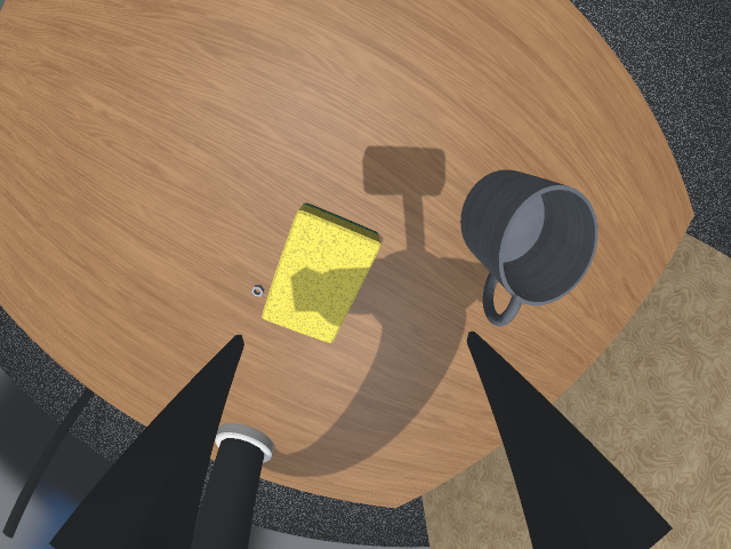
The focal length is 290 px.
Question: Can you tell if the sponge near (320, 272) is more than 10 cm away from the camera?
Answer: yep

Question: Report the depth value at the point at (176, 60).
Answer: 16.4 cm.

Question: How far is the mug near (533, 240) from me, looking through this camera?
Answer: The camera is 24.4 cm from the mug near (533, 240).

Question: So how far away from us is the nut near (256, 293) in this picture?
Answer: It's roughly 25.9 cm from the lens.

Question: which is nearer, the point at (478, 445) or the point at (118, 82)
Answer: The point at (118, 82) is nearer the lens.

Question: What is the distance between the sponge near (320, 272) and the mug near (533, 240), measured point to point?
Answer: Roughly 19.7 cm in a straight line.

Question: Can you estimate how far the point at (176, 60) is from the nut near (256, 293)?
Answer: I'd say 22.8 cm.

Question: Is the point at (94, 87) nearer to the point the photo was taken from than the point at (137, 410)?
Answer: yep

